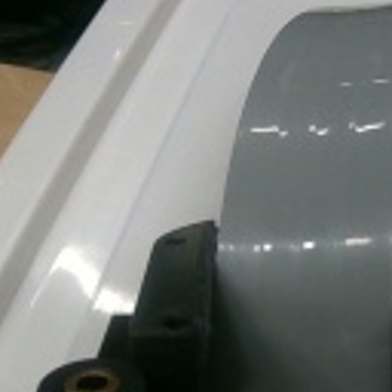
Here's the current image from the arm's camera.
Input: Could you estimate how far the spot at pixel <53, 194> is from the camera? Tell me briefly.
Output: I'd estimate 0.159 m.
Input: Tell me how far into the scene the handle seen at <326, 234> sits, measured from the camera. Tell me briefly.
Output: Maybe 0.087 m.
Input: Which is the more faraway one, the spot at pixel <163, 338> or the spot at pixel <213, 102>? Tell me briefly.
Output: The spot at pixel <213, 102> is further.
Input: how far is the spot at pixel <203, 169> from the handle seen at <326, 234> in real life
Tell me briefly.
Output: Close to 0.084 m.
